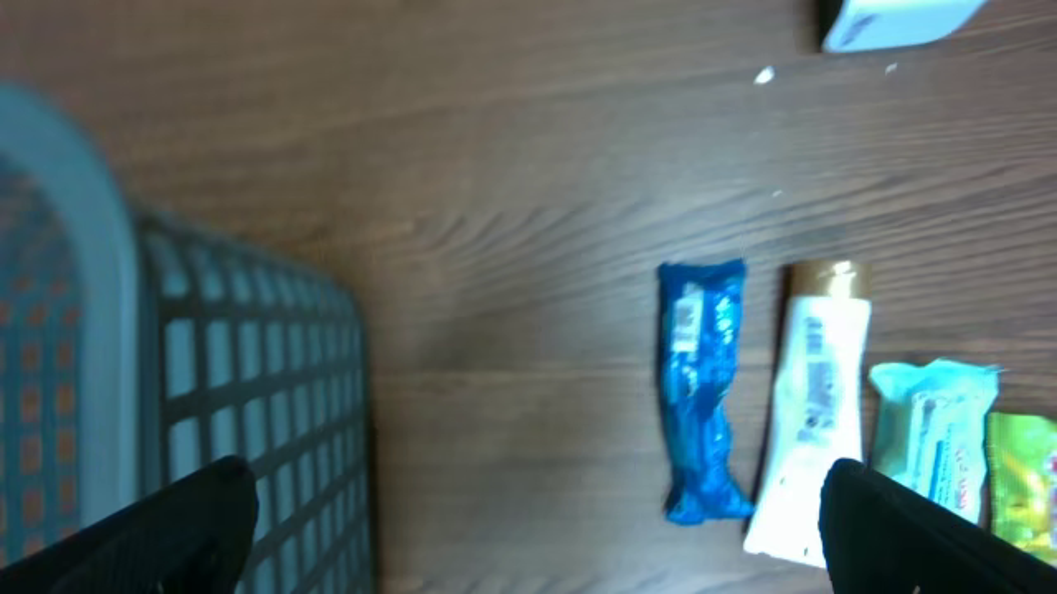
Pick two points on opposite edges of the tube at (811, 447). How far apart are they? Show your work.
Actual span ≈ 21.1 cm
Edges: (792, 560), (844, 261)
Span in pixels = √((844 − 792)² + (560 − 261)²) = 303 px
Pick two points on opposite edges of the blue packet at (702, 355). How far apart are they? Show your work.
Actual span ≈ 17.9 cm
Edges: (700, 265), (707, 518)
Span in pixels = √((707 − 700)² + (518 − 265)²) = 253 px
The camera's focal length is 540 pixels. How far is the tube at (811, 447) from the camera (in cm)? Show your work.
Depth = focal length × actual span ÷ span in pixels = 540 × 21.1 ÷ 303 = 37.6 cm
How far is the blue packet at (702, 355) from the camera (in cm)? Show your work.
Depth = focal length × actual span ÷ span in pixels = 540 × 17.9 ÷ 253 = 38.2 cm
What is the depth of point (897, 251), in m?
0.388
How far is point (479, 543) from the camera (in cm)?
41.9
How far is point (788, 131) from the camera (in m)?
0.399
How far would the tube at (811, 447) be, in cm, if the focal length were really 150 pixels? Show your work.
Depth = focal length × actual span ÷ span in pixels = 150 × 21.1 ÷ 303 = 10.4 cm
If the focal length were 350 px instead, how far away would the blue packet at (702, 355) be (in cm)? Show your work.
Depth = focal length × actual span ÷ span in pixels = 350 × 17.9 ÷ 253 = 24.8 cm
